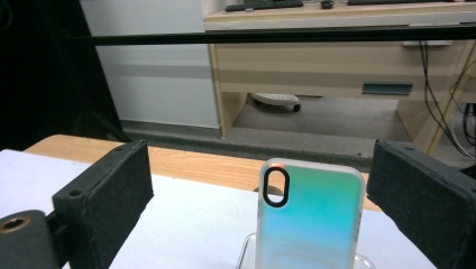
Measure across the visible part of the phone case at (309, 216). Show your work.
Real size ≈ 7.2 cm
Endpoints: (259, 213), (359, 220)
Apparent size = √((359 - 259)² + (220 - 213)²) = 100 px
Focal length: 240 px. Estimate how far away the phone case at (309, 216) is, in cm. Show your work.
Depth = focal length × real size / apparent size = 240 × 7.2 / 100 = 17.3 cm
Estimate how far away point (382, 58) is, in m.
1.133
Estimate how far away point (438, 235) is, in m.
0.067
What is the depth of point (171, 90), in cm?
155.7
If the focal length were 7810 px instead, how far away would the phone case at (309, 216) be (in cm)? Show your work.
Depth = focal length × real size / apparent size = 7810 × 7.2 / 100 = 562.3 cm
